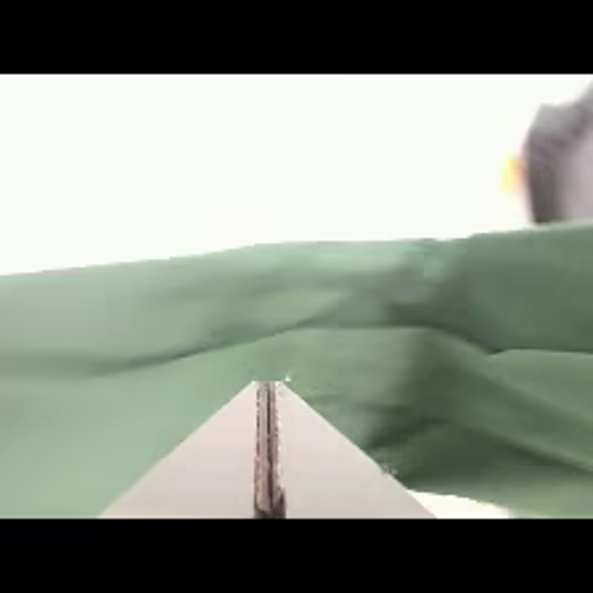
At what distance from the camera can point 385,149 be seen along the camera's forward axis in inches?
16.18

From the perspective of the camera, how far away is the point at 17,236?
27.0 cm

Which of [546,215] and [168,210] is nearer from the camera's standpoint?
[168,210]

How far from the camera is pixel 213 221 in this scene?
33.4cm

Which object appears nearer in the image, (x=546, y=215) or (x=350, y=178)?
(x=350, y=178)

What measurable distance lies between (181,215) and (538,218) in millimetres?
362

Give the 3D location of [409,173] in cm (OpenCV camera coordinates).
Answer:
(9.0, -9.0, 43.1)

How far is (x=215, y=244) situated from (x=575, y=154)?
0.364 metres

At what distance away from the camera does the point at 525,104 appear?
20.01 inches

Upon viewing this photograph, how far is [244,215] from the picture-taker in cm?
34.7

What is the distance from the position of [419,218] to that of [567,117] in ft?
0.642

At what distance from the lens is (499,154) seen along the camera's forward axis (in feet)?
1.628

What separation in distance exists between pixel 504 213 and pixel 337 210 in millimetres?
192

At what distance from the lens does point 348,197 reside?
397mm

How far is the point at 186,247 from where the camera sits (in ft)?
1.071

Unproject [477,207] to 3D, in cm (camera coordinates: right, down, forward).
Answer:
(15.5, -7.6, 49.0)

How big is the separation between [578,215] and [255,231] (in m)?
0.346

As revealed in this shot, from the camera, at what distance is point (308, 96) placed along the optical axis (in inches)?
14.21

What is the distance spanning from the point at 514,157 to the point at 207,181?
0.298 meters

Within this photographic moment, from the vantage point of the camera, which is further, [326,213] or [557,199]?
[557,199]

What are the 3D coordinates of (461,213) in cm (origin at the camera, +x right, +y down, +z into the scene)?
(13.9, -7.0, 47.8)
